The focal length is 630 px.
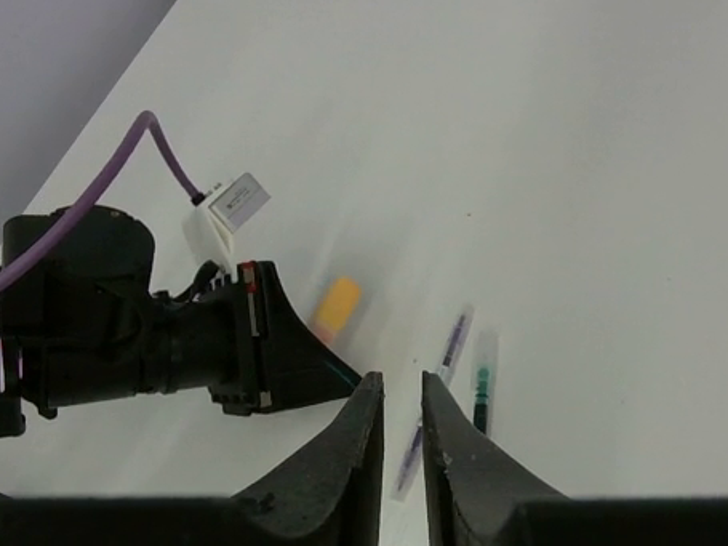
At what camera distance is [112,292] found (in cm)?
32.5

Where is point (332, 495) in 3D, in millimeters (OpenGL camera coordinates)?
(-4, -29, -80)

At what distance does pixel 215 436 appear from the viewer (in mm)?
498

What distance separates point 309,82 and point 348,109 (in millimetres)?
76

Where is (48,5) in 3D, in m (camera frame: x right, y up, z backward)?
(-0.388, 0.329, -0.812)

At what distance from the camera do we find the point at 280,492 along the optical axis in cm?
8.2

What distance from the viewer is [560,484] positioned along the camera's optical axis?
386 millimetres

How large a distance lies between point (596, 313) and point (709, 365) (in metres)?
0.083

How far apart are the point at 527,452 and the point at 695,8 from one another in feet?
1.449

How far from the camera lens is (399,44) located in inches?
26.89

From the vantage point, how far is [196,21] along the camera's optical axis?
2.807 feet

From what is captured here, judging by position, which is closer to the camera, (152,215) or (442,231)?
(442,231)

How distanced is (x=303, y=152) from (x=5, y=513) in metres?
0.621

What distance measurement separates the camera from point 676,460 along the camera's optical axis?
1.213 feet

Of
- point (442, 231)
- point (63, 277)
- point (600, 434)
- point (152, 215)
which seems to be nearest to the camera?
point (63, 277)

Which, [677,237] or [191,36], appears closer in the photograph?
[677,237]

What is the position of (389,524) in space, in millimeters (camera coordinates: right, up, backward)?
(17, -169, -413)

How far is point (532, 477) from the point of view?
0.086m

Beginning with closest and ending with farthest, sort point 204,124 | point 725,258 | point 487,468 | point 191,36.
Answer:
point 487,468, point 725,258, point 204,124, point 191,36

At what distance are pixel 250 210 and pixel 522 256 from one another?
0.212 m

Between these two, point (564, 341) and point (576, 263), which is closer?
point (564, 341)

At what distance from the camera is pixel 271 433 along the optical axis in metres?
0.482

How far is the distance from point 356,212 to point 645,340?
0.274m
